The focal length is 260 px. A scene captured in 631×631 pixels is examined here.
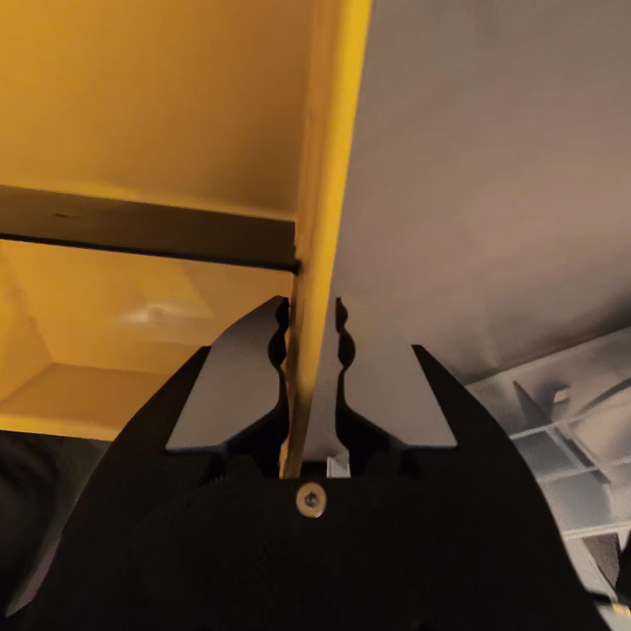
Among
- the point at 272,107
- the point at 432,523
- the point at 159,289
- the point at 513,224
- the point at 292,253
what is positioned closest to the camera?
the point at 432,523

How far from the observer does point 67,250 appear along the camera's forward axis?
0.163 metres

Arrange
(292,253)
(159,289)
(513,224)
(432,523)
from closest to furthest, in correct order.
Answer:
(432,523)
(292,253)
(513,224)
(159,289)

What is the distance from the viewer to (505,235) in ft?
0.503

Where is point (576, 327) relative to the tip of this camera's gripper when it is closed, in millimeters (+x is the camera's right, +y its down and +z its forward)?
(179, 15, 35)

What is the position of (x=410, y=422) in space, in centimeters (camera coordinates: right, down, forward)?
(2.5, 2.8, 6.9)

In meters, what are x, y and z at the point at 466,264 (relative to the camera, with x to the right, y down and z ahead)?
(0.093, -0.031, 0.162)

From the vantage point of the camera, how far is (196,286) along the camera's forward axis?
0.566 ft

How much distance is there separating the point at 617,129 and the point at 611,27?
41 mm

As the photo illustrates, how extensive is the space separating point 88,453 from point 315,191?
437 millimetres

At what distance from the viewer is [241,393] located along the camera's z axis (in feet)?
0.252

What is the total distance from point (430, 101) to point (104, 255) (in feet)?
0.657

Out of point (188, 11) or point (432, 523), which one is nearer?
point (432, 523)

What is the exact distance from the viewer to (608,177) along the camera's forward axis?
0.137 meters

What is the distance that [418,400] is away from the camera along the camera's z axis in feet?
0.245

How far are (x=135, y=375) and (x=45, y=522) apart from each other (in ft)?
0.755

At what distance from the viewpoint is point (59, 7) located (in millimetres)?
113

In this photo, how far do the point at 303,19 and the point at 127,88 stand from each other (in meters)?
0.087

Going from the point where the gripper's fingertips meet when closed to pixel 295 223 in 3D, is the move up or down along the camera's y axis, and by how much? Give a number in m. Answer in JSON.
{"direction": "up", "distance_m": 0.043}

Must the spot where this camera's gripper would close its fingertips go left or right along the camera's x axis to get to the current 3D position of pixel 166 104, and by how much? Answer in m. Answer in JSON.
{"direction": "left", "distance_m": 0.071}

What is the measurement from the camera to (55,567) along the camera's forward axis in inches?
1.79

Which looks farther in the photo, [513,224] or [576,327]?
[576,327]

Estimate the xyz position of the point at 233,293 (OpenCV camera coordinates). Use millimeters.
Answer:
(-54, -14, 174)

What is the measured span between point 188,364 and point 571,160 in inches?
7.95

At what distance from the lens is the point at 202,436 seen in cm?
6.5

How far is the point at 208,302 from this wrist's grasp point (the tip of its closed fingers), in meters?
0.078

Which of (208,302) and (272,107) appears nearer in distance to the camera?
(272,107)
